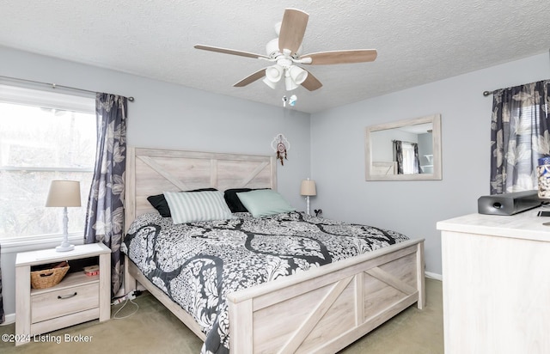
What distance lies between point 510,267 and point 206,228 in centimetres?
227

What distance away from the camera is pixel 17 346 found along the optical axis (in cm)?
211

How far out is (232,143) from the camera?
4.02 m

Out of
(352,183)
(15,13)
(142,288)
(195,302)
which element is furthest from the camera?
(352,183)

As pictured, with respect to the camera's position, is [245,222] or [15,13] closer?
[15,13]

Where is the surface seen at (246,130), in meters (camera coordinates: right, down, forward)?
(-0.42, -0.68, 4.18)

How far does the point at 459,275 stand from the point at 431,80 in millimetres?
3356

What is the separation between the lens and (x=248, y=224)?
114 inches

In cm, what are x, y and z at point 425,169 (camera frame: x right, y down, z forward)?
(186, -9, 356)

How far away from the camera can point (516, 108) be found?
9.27 feet

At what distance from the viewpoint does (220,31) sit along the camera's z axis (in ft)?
7.48

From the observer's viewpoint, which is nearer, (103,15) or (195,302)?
(195,302)

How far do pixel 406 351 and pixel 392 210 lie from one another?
2139 millimetres

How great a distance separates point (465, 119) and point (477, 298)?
125 inches

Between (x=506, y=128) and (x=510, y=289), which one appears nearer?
(x=510, y=289)

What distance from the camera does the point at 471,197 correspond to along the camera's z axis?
3174 mm

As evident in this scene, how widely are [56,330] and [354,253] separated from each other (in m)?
2.45

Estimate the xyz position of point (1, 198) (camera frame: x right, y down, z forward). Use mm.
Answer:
(-2404, 192, 2541)

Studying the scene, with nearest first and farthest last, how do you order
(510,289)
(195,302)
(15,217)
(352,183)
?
(510,289) < (195,302) < (15,217) < (352,183)

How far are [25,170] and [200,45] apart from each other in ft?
7.01

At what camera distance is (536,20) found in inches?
84.8

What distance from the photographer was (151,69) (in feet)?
10.0

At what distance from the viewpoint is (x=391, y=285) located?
234 centimetres
